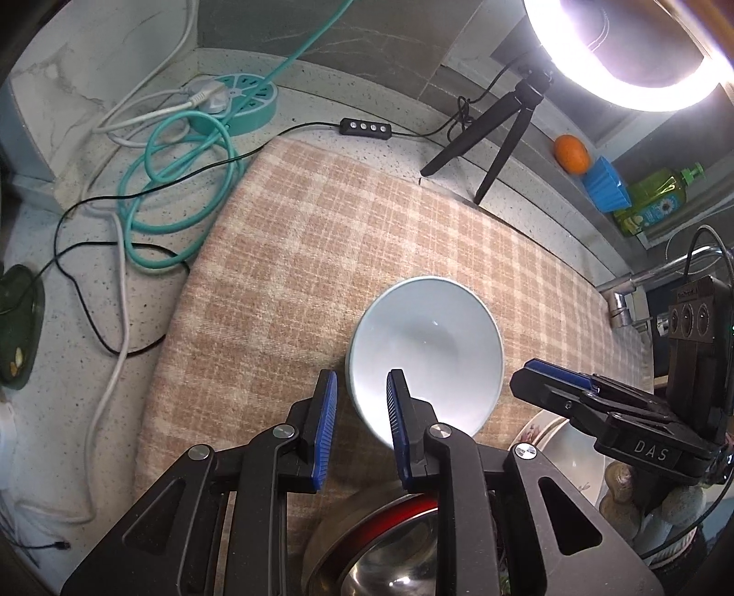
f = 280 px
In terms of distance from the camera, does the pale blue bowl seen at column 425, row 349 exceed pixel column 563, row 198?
No.
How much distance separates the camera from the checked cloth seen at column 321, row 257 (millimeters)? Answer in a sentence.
Relative to the camera, the checked cloth seen at column 321, row 257 sits at a depth of 220 mm.
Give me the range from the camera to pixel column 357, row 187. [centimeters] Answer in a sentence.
Along the camera's viewing axis, pixel column 357, row 187 is 25.5 cm out.
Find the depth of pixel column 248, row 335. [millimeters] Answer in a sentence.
The camera is separated from pixel column 248, row 335 by 186 mm.
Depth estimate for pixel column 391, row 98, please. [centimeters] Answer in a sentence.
Along the camera's viewing axis, pixel column 391, row 98 is 31.5 cm out.
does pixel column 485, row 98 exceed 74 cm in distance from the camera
No.
